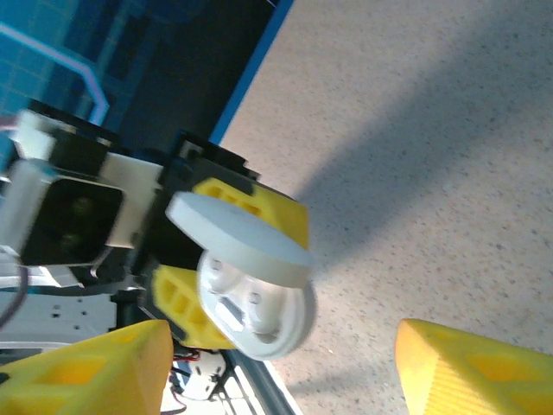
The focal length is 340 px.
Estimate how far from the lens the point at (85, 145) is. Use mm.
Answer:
151 mm
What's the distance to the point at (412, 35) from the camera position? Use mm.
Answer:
402 mm
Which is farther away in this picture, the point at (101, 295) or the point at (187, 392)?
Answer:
The point at (187, 392)
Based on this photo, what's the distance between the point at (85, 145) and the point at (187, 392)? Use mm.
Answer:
486 mm
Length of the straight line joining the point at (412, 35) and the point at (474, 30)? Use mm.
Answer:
75 mm
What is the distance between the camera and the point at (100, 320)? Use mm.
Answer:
424 mm
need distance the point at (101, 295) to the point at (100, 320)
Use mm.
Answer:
38 mm
